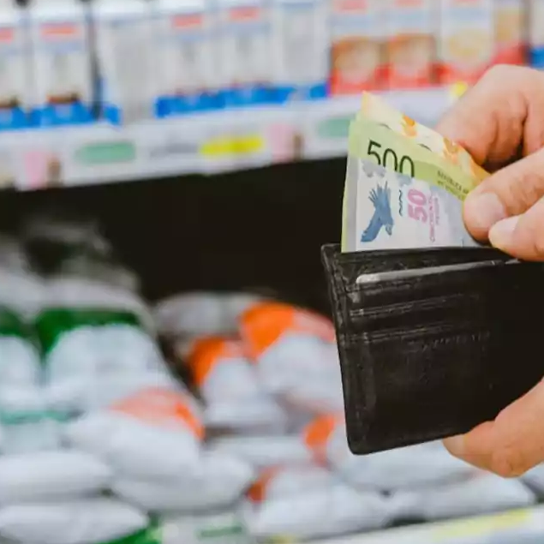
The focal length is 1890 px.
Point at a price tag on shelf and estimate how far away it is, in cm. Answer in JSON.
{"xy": [482, 525], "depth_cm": 114.9}
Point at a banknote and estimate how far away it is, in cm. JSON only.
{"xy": [403, 188], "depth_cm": 71.8}
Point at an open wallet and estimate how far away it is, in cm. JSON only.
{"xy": [443, 337], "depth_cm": 69.7}
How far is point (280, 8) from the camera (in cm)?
114.2
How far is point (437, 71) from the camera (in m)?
1.212
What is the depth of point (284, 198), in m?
1.381
